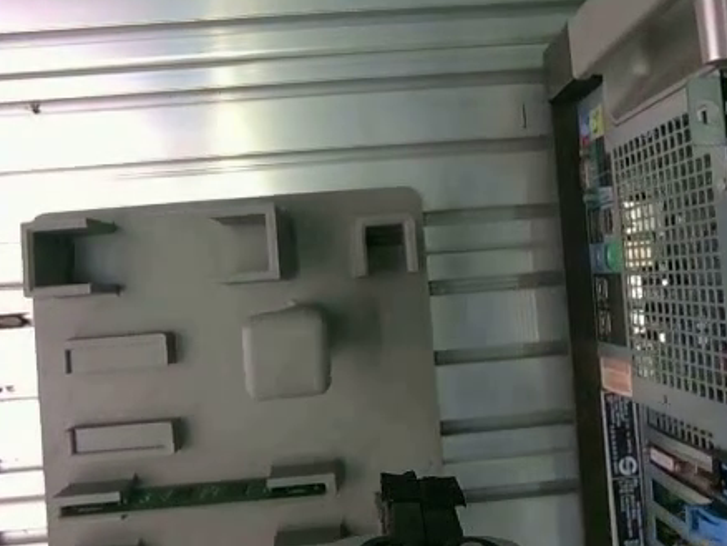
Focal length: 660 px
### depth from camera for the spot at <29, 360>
Its depth is about 0.369 meters.

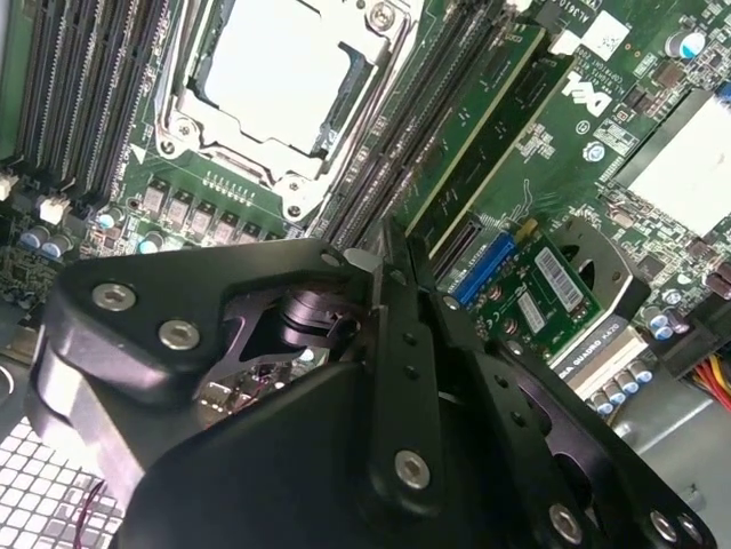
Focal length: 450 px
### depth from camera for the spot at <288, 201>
Its depth is about 0.190 meters.

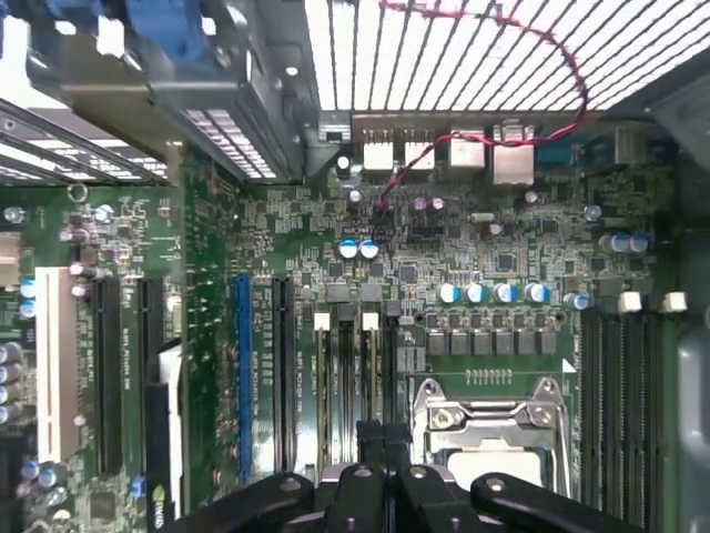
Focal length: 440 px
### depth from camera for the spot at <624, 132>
Its depth is about 0.183 meters.

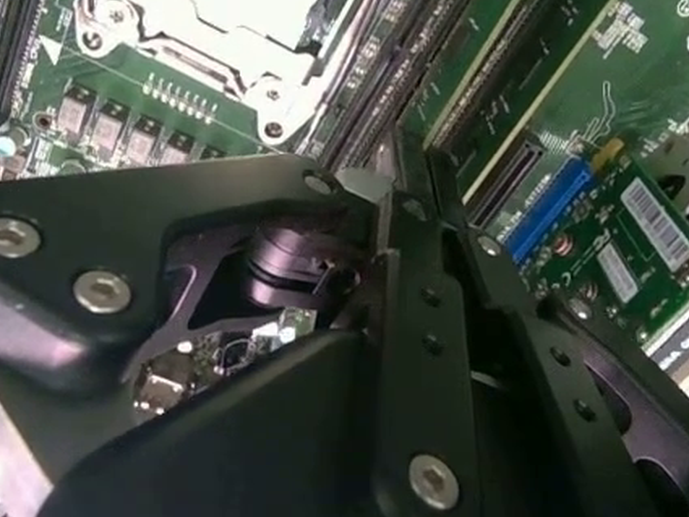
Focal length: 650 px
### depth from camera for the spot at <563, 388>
Its depth is about 0.091 meters.

